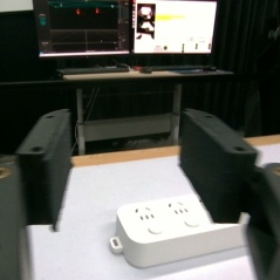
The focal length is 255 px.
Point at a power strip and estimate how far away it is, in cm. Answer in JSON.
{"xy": [174, 230], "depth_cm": 26.6}
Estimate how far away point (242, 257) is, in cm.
27.1
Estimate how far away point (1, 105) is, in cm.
200.6
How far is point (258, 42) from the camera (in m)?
2.515
